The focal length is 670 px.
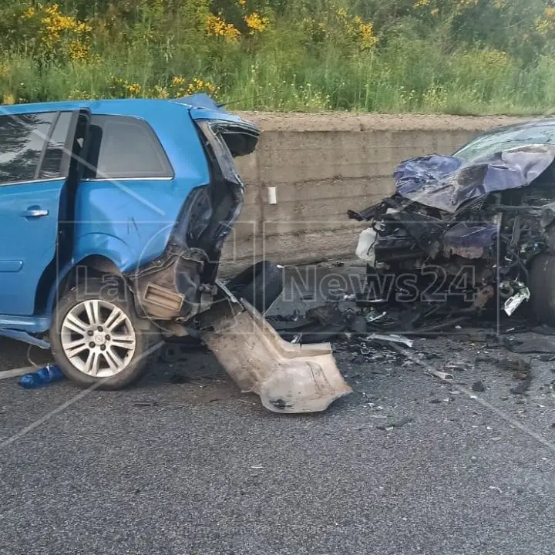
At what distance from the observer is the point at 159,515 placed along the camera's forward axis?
3.14 m

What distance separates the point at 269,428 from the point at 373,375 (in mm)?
1308

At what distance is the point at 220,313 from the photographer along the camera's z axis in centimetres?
483

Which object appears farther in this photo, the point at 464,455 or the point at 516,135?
the point at 516,135

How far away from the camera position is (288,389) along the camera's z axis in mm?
4387

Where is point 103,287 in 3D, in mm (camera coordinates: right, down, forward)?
(-1228, 68, 4750)

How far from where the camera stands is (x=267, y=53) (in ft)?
44.9

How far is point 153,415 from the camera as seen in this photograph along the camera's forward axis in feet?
14.4

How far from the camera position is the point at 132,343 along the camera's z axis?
15.4 ft

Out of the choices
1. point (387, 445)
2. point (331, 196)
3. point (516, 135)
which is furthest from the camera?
point (331, 196)

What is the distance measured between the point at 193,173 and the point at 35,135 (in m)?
1.30

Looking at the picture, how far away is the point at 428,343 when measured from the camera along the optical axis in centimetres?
607

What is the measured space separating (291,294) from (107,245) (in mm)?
3811

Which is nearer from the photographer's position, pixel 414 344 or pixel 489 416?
pixel 489 416

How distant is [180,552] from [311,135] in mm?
7784

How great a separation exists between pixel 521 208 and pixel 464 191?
517 mm

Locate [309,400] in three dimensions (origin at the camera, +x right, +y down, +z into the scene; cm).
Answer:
(21, 80, 436)

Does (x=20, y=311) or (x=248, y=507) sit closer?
(x=248, y=507)

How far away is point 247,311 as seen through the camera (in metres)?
4.89

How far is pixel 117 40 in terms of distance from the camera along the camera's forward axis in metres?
13.2

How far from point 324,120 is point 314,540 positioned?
26.5 feet

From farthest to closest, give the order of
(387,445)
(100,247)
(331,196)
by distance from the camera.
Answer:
(331,196), (100,247), (387,445)

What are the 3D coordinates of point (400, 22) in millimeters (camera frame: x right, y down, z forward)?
(3307, -6853, 18094)
